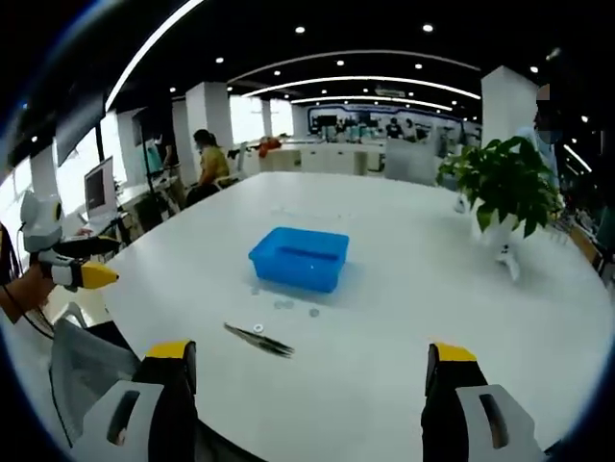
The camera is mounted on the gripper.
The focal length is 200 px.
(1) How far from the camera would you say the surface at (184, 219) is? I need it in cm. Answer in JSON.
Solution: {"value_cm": 67.8}
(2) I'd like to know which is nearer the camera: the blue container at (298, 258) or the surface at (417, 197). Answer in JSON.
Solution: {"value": "blue container at (298, 258)"}
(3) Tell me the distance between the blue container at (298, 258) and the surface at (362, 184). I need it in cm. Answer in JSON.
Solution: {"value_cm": 63.3}
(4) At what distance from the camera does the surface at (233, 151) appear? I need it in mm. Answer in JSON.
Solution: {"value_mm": 3198}
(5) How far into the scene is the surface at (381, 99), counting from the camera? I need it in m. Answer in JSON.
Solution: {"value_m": 4.330}
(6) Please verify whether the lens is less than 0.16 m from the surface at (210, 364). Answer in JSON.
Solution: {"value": false}
